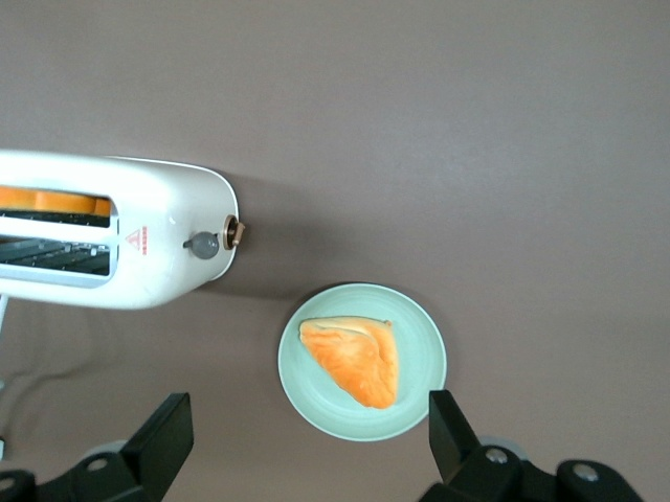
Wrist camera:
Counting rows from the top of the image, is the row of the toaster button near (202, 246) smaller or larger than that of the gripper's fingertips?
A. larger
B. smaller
B.

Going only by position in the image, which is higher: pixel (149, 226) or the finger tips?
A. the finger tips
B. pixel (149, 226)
B.

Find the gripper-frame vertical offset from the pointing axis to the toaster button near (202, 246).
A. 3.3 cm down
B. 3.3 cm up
B.

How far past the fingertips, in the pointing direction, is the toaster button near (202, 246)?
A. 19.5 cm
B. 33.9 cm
A.

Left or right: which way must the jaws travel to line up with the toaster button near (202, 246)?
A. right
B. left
B.

